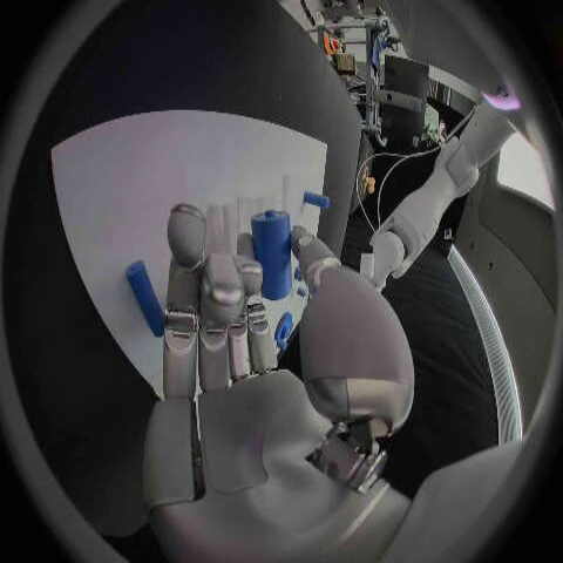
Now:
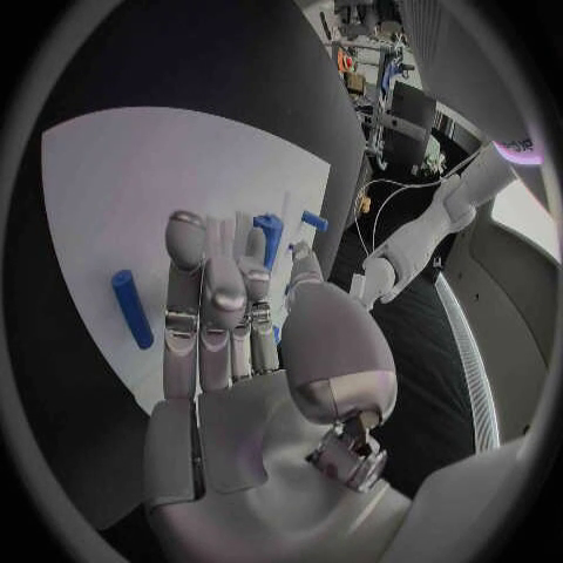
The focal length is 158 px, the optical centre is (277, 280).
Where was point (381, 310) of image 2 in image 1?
[394, 286]
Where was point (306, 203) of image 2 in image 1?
[307, 184]
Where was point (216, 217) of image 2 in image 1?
[218, 204]
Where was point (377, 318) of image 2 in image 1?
[390, 298]
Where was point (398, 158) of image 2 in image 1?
[397, 133]
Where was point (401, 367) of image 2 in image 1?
[417, 343]
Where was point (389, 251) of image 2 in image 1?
[397, 224]
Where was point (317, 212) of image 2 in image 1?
[319, 192]
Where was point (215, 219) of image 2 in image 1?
[217, 206]
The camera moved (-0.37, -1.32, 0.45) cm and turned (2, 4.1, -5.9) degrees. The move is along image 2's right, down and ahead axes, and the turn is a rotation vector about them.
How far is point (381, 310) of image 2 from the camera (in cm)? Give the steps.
Match in image 1: (394, 286)
Lens distortion: too large to triangulate
Depth by eye ≈ 130.5 cm
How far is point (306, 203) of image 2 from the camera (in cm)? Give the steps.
Match in image 1: (307, 184)
Lens distortion: too large to triangulate
Depth by eye ≈ 26.3 cm
